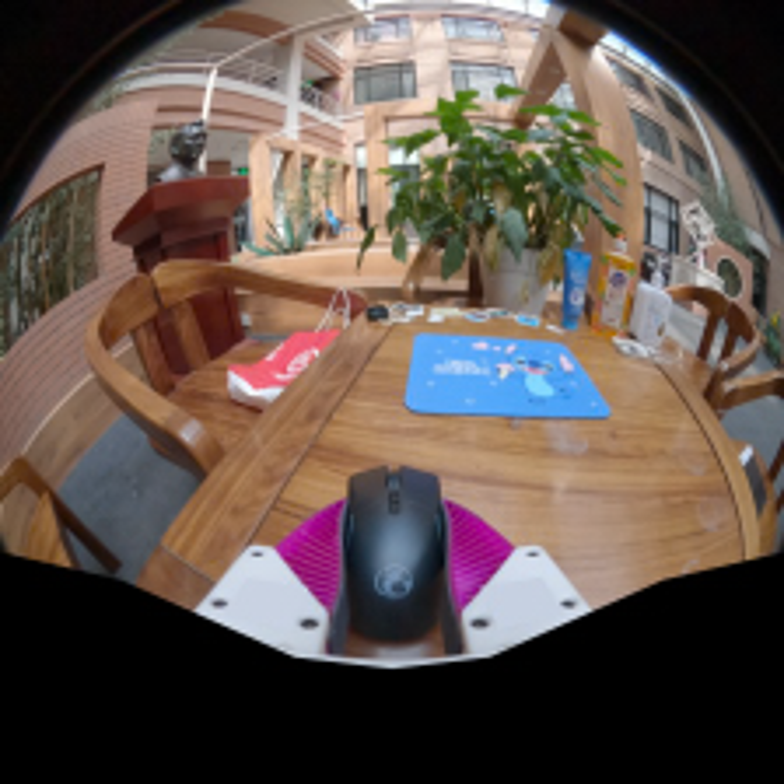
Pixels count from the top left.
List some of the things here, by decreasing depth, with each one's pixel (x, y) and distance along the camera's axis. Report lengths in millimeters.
1. green potted plant: [302, 218], 5207 mm
2. red wooden podium: [194, 218], 1062 mm
3. green potted plant: [505, 204], 779 mm
4. red and white bag: [260, 383], 608 mm
5. blue tube: [575, 264], 470 mm
6. yellow bottle: [617, 274], 434 mm
7. blue mouse pad: [498, 376], 381 mm
8. wooden chair: [194, 421], 350 mm

